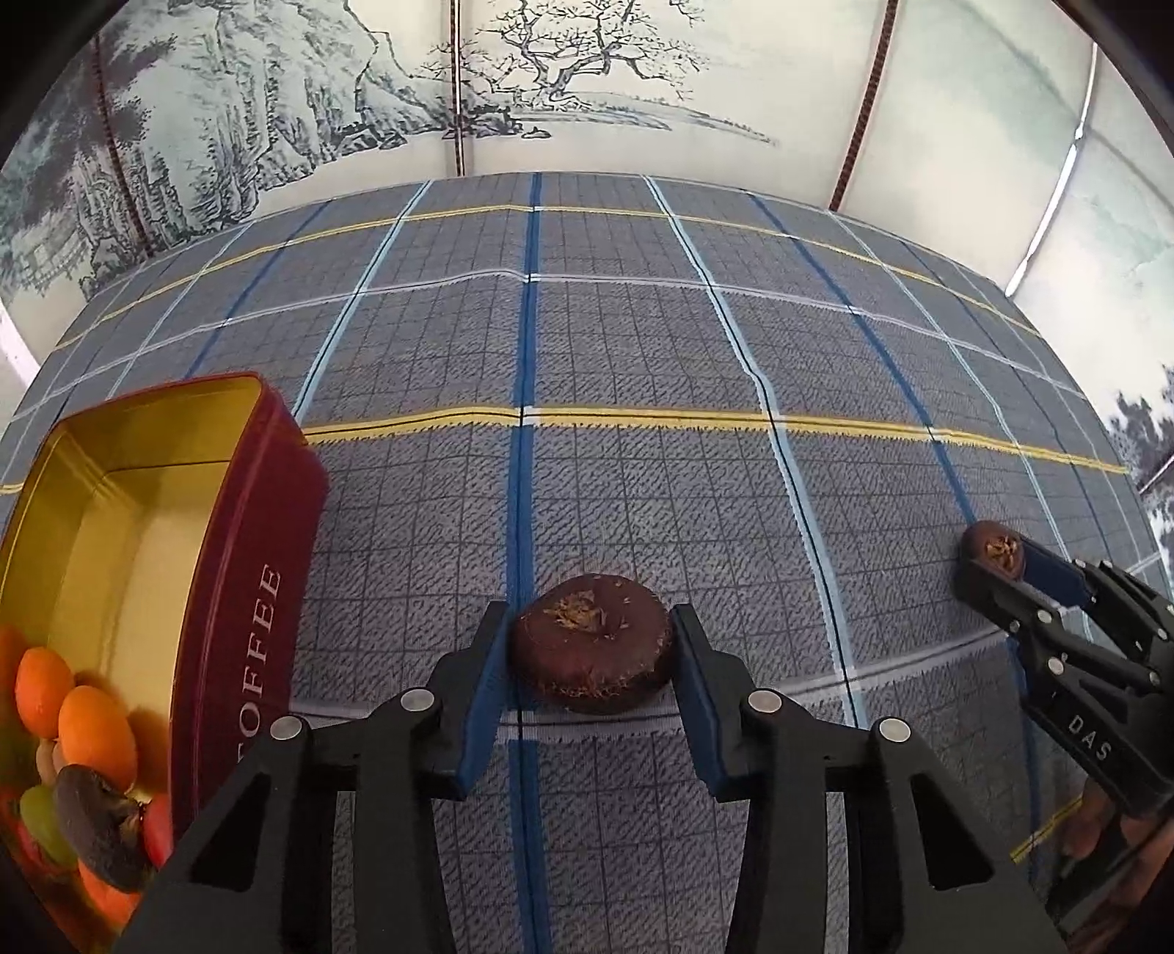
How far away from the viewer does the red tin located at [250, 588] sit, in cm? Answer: 9.4 centimeters
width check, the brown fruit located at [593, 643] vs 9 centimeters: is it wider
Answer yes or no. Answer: no
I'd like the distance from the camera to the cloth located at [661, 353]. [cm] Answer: 19.7 centimeters
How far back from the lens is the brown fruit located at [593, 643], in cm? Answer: 9.8 centimeters
